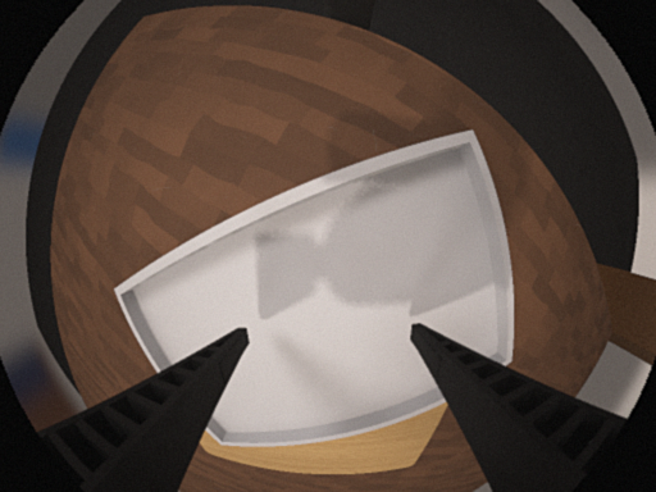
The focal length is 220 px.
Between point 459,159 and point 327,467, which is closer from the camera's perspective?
point 459,159

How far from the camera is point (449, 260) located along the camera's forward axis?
117 millimetres

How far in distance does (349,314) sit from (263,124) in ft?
0.412

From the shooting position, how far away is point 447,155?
0.109 m

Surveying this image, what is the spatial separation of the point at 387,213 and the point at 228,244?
93mm

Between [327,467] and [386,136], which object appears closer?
[386,136]

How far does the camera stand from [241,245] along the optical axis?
118 mm

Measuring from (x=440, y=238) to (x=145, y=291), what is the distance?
0.214 metres

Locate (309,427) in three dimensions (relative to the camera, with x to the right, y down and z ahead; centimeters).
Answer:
(-1.6, 15.3, 13.6)

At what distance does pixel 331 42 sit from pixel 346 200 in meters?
0.119

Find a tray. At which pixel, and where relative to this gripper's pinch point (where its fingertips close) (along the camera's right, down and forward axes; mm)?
(337, 294), offset (5, -19, 18)

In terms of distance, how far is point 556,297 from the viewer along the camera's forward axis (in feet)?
0.409

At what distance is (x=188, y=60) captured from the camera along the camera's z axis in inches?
4.08

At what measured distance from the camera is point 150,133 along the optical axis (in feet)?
0.368

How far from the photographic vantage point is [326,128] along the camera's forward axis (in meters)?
0.113

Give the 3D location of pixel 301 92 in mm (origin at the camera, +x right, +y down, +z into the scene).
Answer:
(-16, -95, 110)

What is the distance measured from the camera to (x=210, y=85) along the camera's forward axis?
0.354ft
